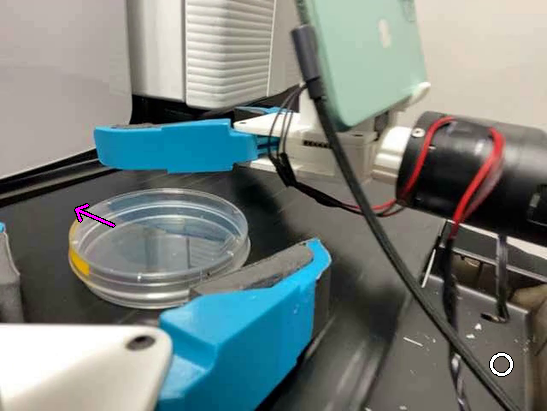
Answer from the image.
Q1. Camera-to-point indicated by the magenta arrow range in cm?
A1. 25.4

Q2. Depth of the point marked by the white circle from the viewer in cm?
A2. 39.4

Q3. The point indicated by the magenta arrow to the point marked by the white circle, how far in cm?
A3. 42.1

